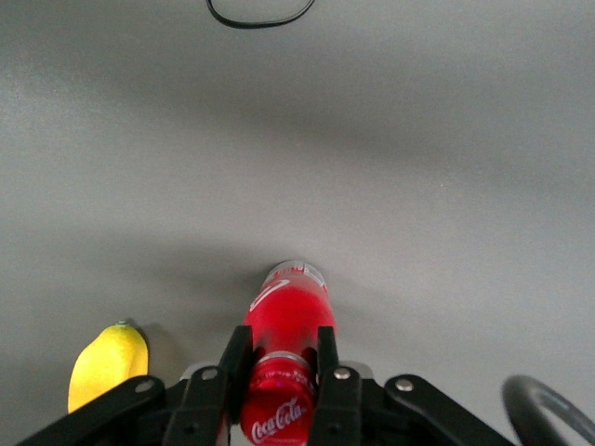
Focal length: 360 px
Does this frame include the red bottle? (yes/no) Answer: Yes.
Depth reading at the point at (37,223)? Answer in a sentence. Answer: Along the camera's viewing axis, the point at (37,223) is 29.3cm out.
